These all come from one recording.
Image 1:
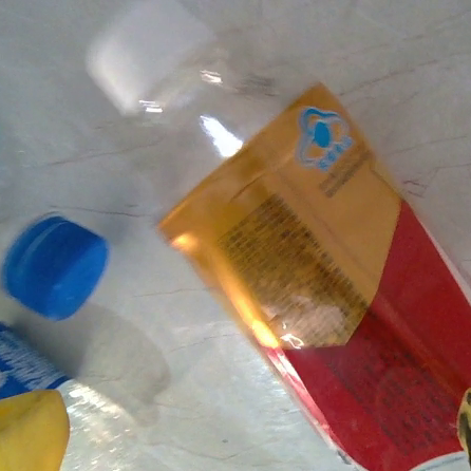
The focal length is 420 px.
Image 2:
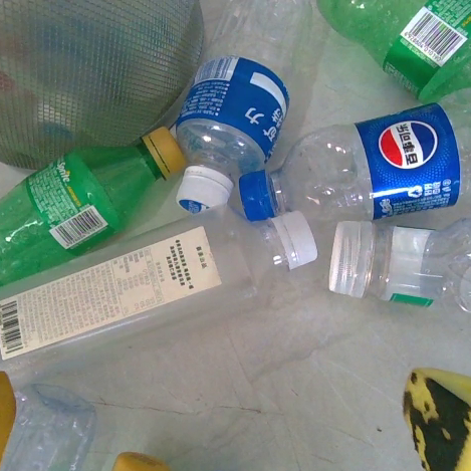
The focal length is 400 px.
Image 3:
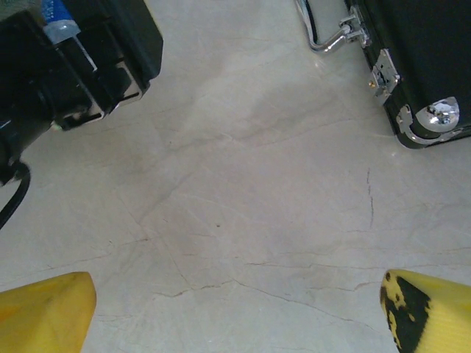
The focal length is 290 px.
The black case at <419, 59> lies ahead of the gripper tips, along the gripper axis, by 11.7 centimeters.
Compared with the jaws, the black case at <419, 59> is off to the right.
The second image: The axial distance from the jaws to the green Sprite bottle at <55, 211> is 14.9 centimeters.
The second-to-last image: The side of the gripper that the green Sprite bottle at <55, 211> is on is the left.
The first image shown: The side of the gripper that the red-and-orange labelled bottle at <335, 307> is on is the right.
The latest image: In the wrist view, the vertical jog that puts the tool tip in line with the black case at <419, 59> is 6.0 centimeters up.
